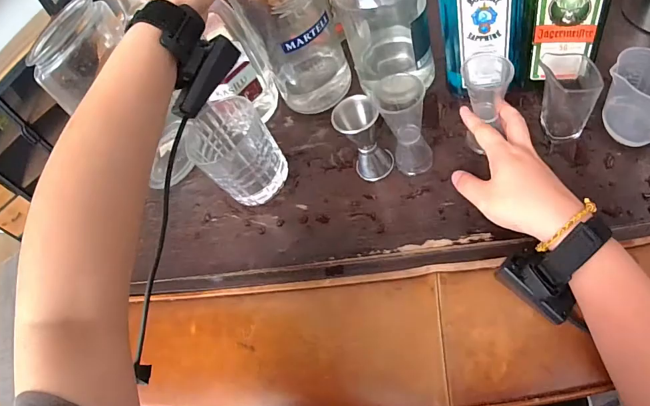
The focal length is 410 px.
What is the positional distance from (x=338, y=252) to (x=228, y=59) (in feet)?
0.68

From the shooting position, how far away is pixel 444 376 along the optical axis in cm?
31.0

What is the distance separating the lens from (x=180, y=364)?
0.41m

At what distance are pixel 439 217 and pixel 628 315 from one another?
0.656 ft

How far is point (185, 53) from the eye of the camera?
0.29 m

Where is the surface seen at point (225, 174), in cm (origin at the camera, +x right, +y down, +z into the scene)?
(-10.4, -2.9, 41.7)

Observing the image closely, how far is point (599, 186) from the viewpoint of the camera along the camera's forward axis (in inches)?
13.57

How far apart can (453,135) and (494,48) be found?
112 millimetres

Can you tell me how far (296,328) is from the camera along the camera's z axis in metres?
0.38

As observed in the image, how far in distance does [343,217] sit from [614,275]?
0.27m

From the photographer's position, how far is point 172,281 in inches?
18.40

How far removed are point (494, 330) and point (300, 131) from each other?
320mm

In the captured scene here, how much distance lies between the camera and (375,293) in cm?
36.6

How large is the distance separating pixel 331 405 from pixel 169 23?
1.086 ft

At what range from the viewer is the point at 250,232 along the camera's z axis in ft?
1.49

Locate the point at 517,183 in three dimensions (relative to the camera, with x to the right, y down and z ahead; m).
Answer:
(0.144, -0.016, 0.285)

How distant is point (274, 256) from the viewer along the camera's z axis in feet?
1.40

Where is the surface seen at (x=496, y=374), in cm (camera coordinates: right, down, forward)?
(13.6, 14.4, 29.7)
